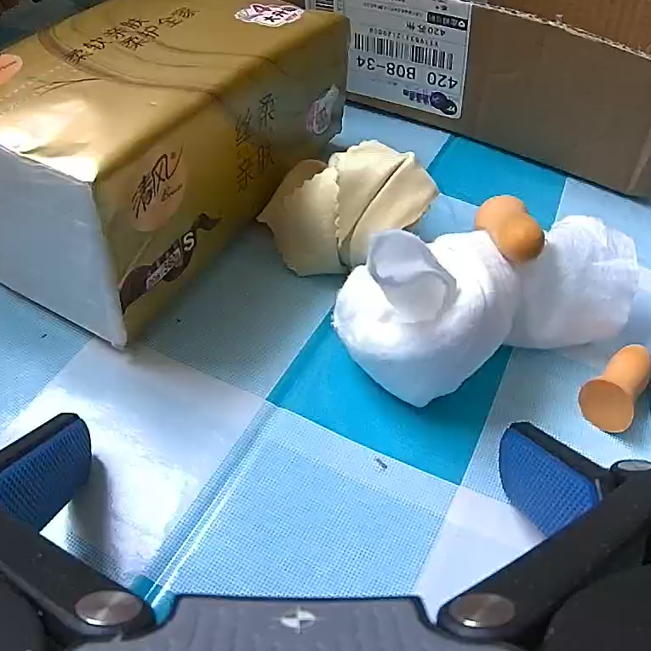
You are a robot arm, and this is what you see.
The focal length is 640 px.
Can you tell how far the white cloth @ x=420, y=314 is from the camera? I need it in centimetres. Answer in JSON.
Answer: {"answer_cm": 14.7}
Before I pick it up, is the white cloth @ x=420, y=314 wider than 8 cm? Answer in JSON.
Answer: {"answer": false}
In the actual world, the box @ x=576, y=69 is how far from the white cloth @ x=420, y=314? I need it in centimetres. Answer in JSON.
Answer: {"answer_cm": 14.0}
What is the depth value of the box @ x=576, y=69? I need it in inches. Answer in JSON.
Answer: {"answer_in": 8.7}
